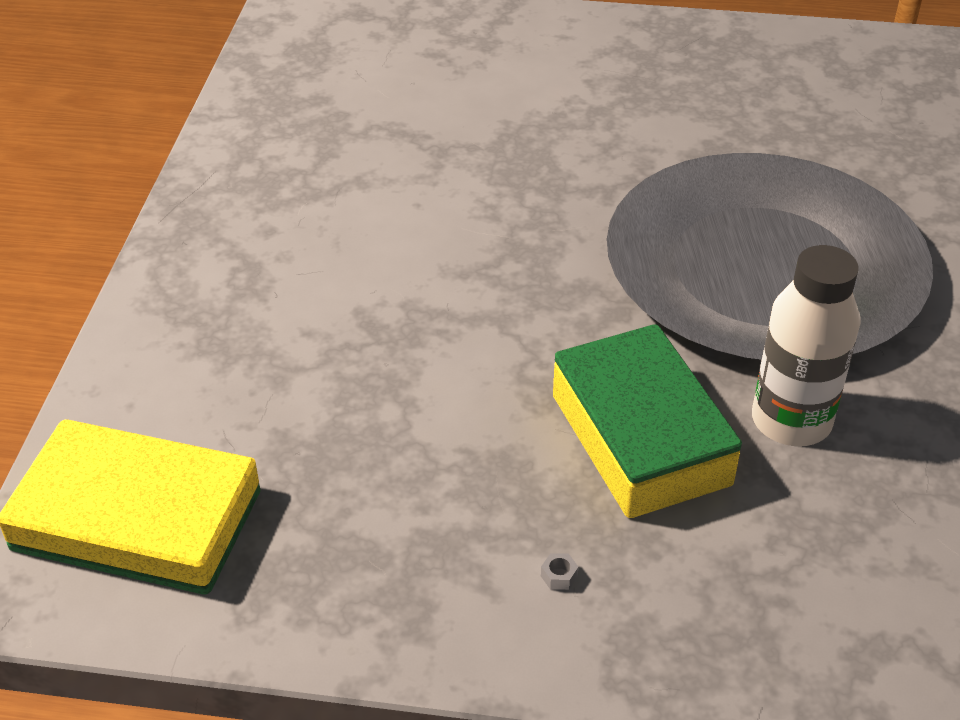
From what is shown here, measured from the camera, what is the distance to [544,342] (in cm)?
80.7

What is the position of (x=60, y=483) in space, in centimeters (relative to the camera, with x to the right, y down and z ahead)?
(-21.3, 6.3, 69.7)

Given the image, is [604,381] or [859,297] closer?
[604,381]

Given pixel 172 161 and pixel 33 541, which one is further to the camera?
pixel 172 161

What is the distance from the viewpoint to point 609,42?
1.039 metres

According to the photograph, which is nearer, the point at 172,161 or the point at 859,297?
the point at 859,297

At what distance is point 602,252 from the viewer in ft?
2.837

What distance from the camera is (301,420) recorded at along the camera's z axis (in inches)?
30.02

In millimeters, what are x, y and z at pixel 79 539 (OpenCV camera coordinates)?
(-196, 88, 673)

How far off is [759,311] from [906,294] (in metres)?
0.087

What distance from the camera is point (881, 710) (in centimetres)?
63.3

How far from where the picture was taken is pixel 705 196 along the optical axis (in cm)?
89.1

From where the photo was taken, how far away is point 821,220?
879 millimetres

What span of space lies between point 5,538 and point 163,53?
5.698ft

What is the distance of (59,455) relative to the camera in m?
0.710

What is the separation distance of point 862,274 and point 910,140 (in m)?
0.160

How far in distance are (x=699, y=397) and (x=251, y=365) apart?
257 millimetres
